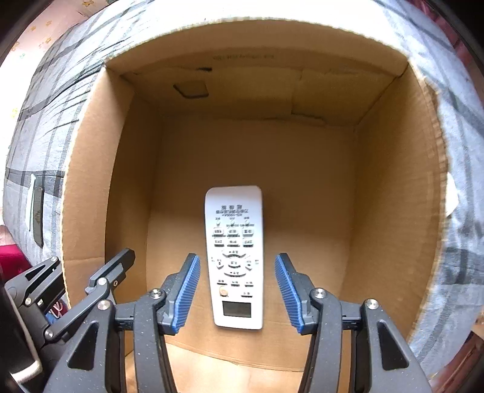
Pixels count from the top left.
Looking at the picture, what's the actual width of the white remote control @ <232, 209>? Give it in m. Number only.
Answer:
0.047
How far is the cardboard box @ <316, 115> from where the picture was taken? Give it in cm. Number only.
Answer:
14.6
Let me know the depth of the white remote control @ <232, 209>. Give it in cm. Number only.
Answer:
14.9
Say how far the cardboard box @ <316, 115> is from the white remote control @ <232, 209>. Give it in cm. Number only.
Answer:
11.7
